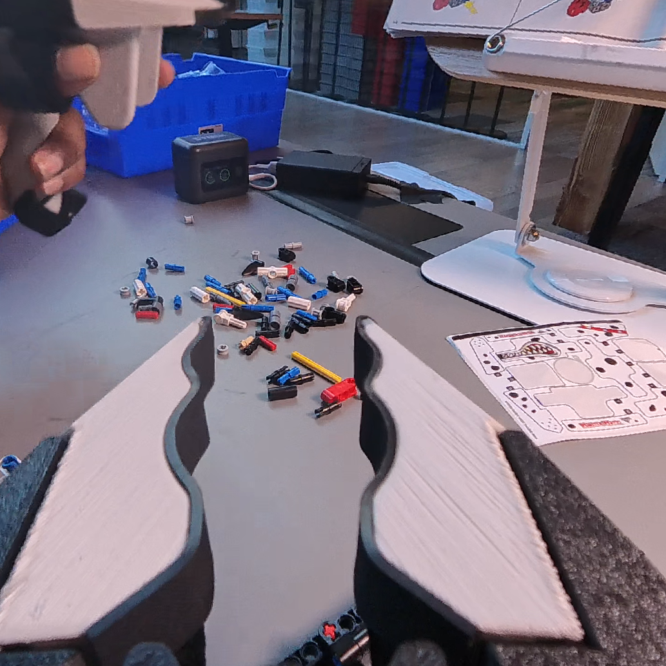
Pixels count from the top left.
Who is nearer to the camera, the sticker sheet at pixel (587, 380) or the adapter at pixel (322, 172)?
The sticker sheet sits closer.
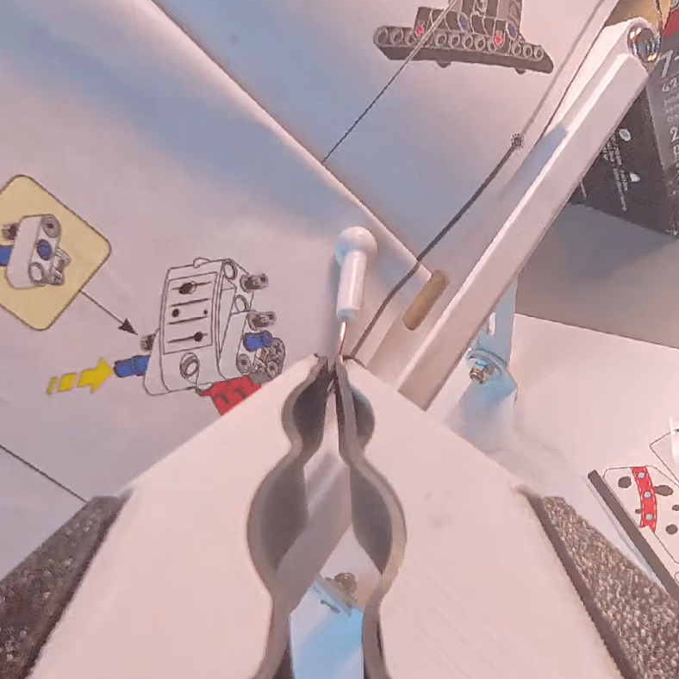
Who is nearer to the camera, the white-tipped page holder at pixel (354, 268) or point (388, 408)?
Point (388, 408) sits closer.
